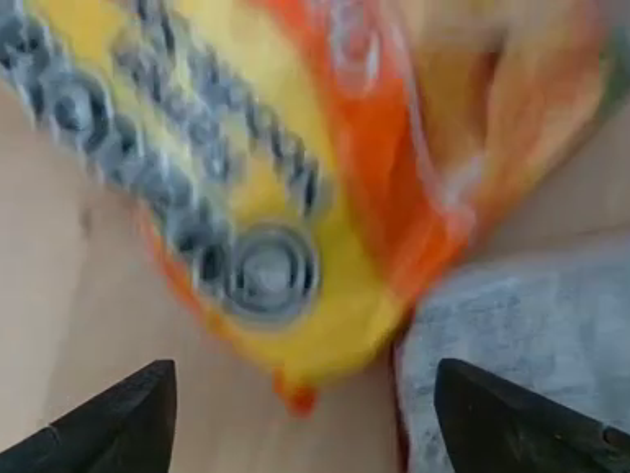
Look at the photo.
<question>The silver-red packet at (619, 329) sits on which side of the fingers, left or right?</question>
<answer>right</answer>
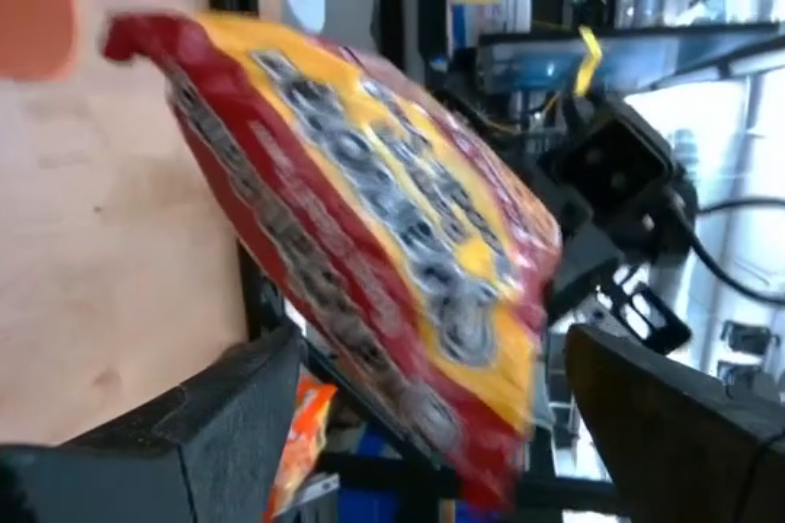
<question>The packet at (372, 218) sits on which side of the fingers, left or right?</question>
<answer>left</answer>
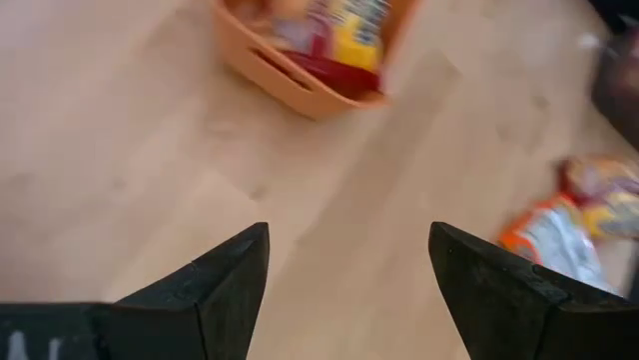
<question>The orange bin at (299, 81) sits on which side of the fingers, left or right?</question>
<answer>left</answer>
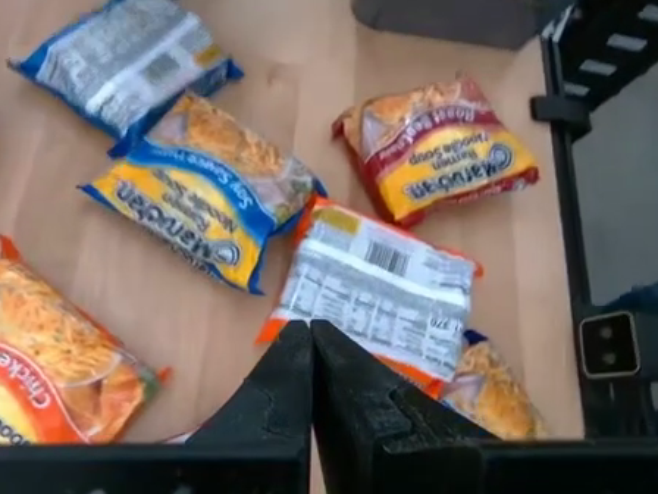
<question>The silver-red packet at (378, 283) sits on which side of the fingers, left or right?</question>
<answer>right</answer>
